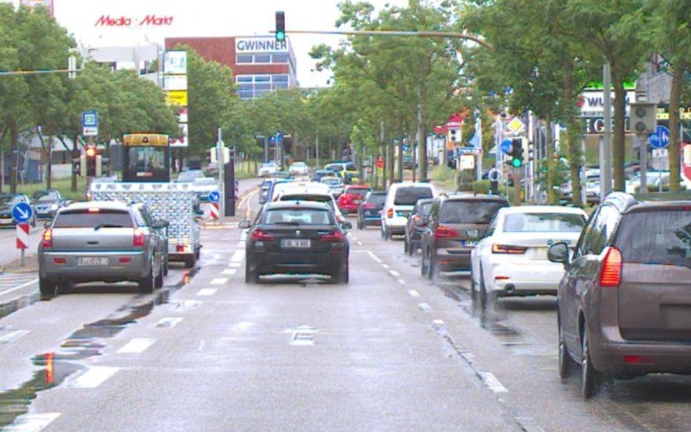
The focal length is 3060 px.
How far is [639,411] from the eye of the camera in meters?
22.3

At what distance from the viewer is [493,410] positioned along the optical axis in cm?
2260

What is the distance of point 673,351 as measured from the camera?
22.9 metres

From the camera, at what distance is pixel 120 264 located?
49001mm
